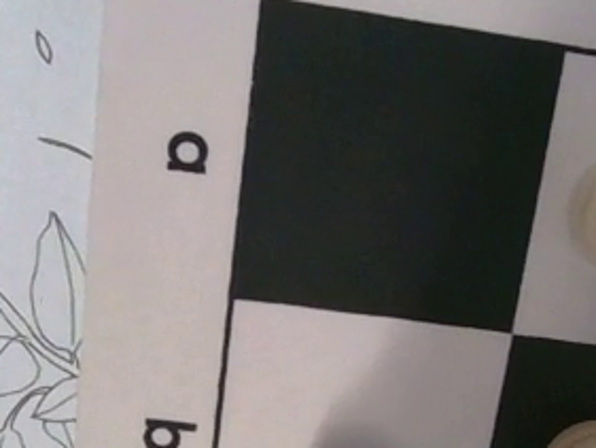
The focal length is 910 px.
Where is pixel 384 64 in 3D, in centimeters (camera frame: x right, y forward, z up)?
(1.1, 11.1, 1.9)

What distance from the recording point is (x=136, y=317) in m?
0.117

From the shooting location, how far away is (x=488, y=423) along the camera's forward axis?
0.396 ft

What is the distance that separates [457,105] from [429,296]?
0.024 m

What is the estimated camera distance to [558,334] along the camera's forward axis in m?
0.119

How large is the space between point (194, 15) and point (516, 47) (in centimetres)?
3.9

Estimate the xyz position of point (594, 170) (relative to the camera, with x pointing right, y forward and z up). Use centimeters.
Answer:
(3.8, 11.4, 0.7)

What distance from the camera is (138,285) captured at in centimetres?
11.6

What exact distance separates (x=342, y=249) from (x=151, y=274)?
24 mm

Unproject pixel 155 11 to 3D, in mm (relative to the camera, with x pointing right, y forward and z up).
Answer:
(-16, 109, 25)

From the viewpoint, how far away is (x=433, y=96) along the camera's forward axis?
0.368ft

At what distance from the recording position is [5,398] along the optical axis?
119 millimetres

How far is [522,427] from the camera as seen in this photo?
12.1 centimetres

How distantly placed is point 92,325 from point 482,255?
5.1 cm

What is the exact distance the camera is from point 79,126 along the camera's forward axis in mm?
113

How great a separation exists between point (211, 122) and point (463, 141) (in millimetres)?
31

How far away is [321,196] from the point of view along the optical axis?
4.49 inches
